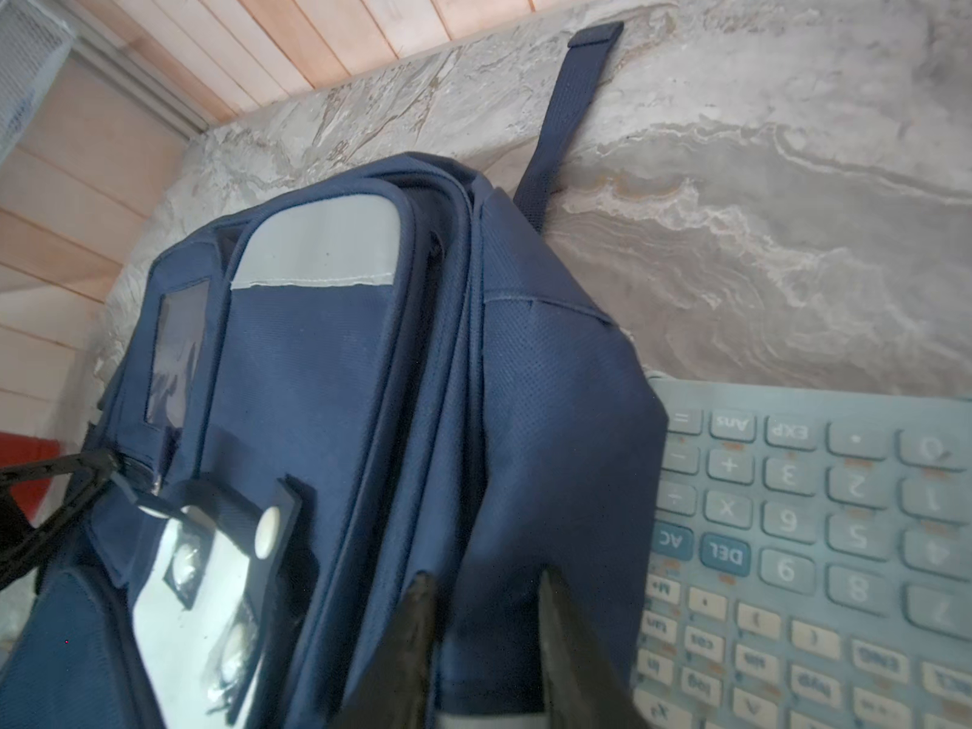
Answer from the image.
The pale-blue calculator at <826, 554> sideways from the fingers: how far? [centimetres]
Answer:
Close to 8.9 cm to the right.
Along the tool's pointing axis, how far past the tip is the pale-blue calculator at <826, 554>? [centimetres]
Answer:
The pale-blue calculator at <826, 554> is 0.9 cm ahead.
